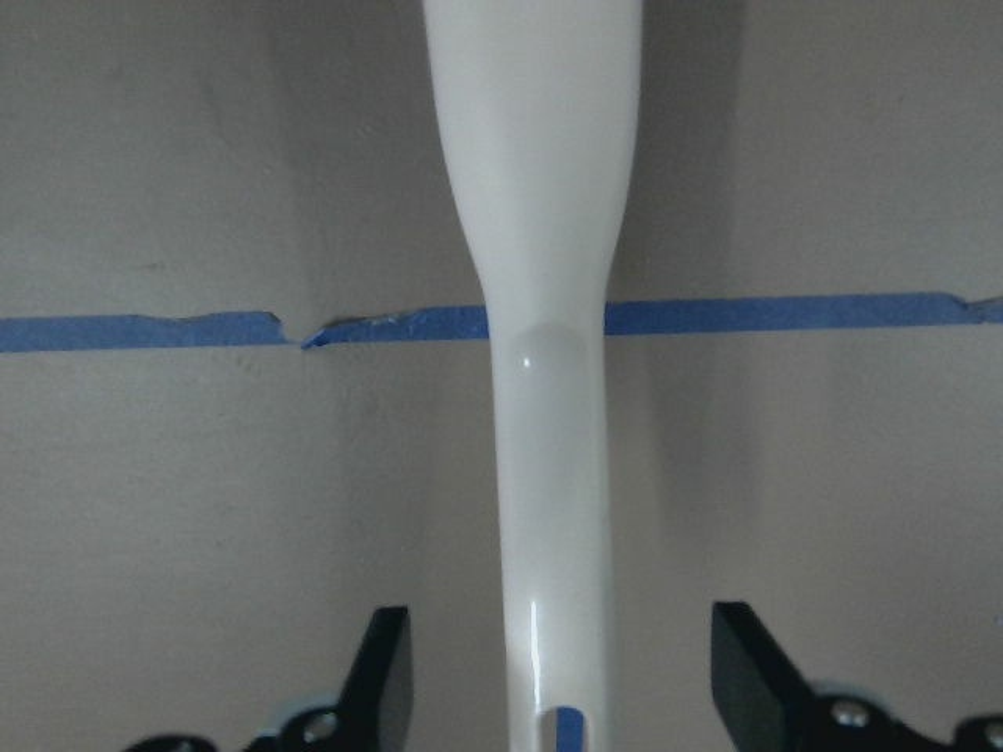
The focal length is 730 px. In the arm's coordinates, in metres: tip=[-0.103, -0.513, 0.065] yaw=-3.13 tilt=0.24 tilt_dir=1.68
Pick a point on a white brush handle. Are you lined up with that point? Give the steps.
White brush handle: at (535, 77)
Going straight down, the gripper lands at: (558, 640)
Gap right in the picture ≈ -0.004 m
Gap up in the picture ≈ 0.115 m
Picture right, in the arm's axes = (cos(yaw), sin(yaw)) = (cos(-3.13), sin(-3.13)) = (-1.000, -0.012)
Picture up, in the arm's axes = (-sin(yaw), cos(yaw)) = (0.012, -1.000)
Move = gap right × picture right + gap up × picture up = -0.004 × (-1.000, -0.012) + 0.115 × (0.012, -1.000) = (0.005, -0.115) m
Target = tip + move = (-0.103, -0.513) + (0.005, -0.115) = (-0.098, -0.628) m
Length of the move = √(0.005² + (-0.115)²) = 0.115 m
Lined up (within 0.02 m)? 0.115 ≥ 0.02, so no
